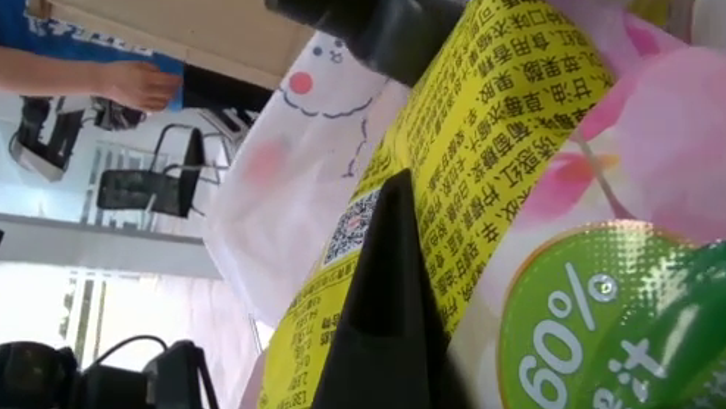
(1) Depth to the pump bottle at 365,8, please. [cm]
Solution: 18.0 cm
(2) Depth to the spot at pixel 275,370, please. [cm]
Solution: 13.3 cm
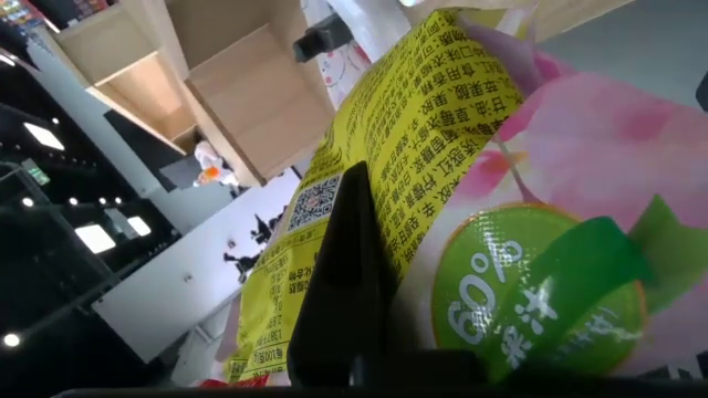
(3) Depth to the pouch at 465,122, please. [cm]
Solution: 8.8 cm
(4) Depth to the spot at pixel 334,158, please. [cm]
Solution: 14.3 cm
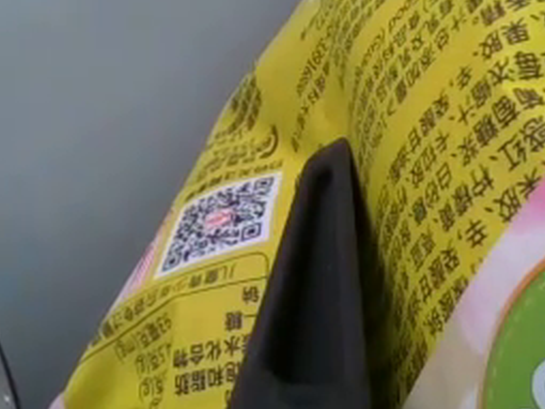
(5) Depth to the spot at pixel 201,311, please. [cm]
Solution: 11.2 cm
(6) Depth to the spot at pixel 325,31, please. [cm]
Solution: 11.9 cm
